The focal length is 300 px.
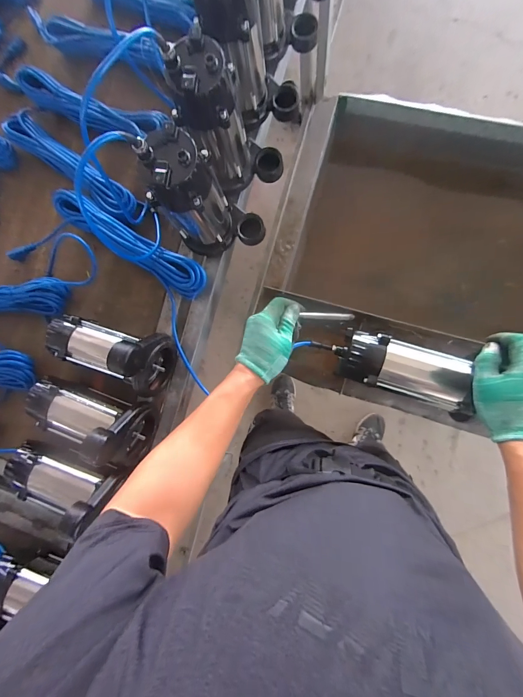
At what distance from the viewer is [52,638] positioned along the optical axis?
0.189 metres

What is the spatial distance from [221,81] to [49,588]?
0.597m

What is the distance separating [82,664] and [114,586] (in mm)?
66

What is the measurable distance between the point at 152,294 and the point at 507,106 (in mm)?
1657

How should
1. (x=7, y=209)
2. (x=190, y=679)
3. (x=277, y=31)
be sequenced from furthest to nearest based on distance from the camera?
(x=7, y=209) > (x=277, y=31) > (x=190, y=679)

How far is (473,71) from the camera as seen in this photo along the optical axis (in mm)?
1315

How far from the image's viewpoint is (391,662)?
0.182m

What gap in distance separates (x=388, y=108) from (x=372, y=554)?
778 millimetres

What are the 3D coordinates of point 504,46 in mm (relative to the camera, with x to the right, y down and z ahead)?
(1018, -1270, 1278)

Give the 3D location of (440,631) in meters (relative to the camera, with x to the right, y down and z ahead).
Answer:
(0.126, 0.200, 0.214)

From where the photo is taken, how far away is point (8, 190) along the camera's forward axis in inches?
27.60

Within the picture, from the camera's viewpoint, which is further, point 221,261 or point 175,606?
point 221,261

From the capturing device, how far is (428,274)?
73.1 cm

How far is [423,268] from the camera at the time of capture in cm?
73.3

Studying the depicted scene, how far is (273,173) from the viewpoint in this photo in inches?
23.52

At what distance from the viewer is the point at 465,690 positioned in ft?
0.585

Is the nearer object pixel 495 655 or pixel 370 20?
pixel 495 655

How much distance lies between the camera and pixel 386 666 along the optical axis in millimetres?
179

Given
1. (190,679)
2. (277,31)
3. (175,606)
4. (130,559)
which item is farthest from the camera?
(277,31)

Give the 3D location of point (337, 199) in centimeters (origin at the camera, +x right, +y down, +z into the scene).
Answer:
(19.7, -38.7, 79.0)

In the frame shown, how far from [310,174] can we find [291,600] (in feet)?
2.216

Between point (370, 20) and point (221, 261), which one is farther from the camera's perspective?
point (370, 20)

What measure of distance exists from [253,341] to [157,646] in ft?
1.062
